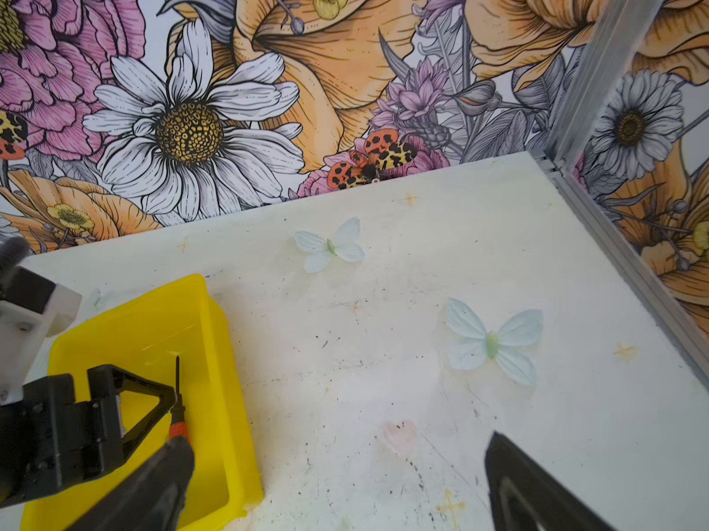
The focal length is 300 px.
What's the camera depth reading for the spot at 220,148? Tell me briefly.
The z-distance from the camera to the spot at 220,148 is 45.2 centimeters.
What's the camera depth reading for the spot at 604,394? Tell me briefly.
The z-distance from the camera to the spot at 604,394 is 30.0 centimeters.
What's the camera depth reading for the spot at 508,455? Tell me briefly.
The z-distance from the camera to the spot at 508,455 is 8.0 centimeters.
